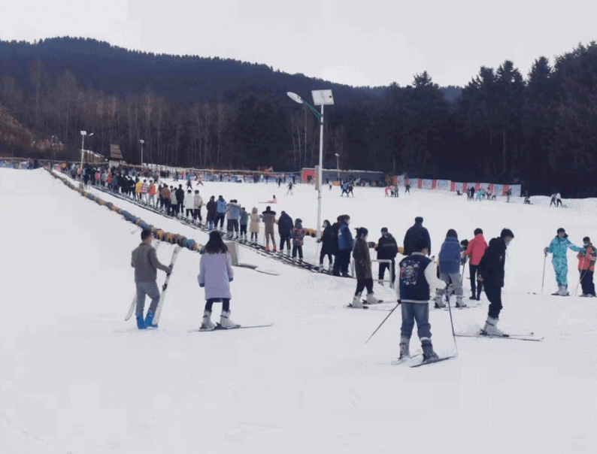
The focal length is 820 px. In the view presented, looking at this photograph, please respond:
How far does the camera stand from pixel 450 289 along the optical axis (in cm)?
1495

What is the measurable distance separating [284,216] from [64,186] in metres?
35.6

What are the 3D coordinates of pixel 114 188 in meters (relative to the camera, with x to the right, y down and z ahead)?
(-11.64, -2.45, 51.78)

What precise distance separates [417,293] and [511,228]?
96.0ft

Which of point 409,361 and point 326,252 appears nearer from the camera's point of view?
point 409,361

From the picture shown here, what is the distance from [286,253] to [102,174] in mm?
42446

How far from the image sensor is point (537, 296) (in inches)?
655

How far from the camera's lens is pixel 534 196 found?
65062mm

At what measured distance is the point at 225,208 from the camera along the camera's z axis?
2922cm

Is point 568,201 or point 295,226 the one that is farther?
point 568,201

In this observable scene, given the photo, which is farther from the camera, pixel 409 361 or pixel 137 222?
pixel 137 222

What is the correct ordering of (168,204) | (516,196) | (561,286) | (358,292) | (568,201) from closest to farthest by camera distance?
1. (358,292)
2. (561,286)
3. (168,204)
4. (568,201)
5. (516,196)

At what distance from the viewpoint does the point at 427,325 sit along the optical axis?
880cm

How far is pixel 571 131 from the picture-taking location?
72.2 meters

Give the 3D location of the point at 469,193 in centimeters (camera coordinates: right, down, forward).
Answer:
(1349, -264, 6450)

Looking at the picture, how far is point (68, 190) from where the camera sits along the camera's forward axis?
4994 cm

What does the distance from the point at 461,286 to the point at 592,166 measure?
59.8m

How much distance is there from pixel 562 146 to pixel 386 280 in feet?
204

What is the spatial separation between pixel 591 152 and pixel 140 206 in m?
45.2

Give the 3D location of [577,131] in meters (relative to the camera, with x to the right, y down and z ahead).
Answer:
(24.48, -8.34, 71.69)

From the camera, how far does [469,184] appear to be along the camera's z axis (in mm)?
75188

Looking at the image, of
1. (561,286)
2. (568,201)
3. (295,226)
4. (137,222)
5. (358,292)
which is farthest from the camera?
(568,201)

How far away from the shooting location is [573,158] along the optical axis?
73312mm
